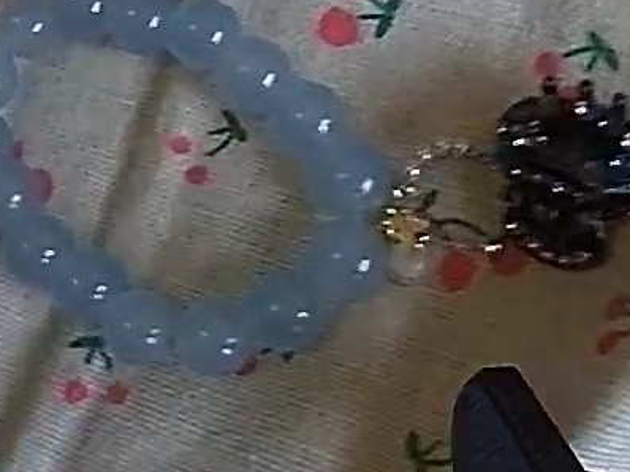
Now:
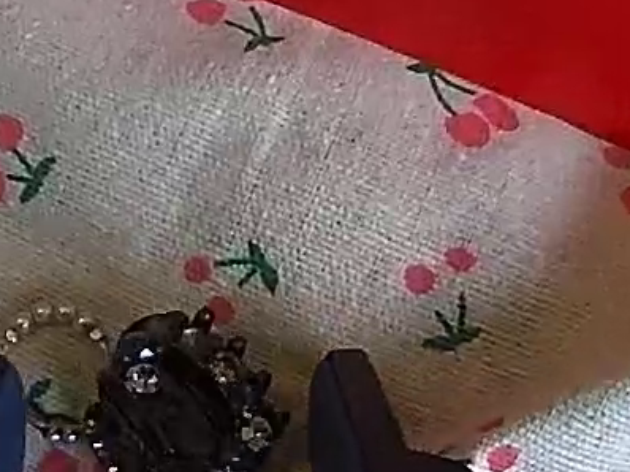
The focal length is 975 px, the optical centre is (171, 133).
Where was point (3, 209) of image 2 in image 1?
[362, 47]
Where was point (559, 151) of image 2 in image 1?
out of view
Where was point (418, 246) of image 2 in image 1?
out of view
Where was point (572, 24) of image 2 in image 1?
out of view
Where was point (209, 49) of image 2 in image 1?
out of view
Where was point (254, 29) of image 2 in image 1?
out of view
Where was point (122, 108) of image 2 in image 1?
out of view
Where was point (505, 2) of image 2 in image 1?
out of view
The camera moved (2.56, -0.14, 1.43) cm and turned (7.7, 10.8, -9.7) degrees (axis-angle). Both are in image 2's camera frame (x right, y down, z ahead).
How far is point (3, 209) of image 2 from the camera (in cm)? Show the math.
Same point in image 1: (362, 47)
Lens distortion: small
Corrected for the turn = (362, 47) rotated by (-7.7, -10.8, 9.7) degrees = (177, 196)
Disparity in x = 177 - 3 = 174 px
Pixels from centre = 177 - 171 = 6 px
Depth = (focal length * move right - pixels from centre * move ahead) / disparity = (975 * 2.56 - 6 * 1.43) / 174 = (2496 - 8.58) / 174 = 2487.42 / 174 = 14.3 cm
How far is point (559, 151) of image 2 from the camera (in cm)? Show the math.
Same point in image 1: out of view, so can't triangulate
Depth: about 13.2 cm
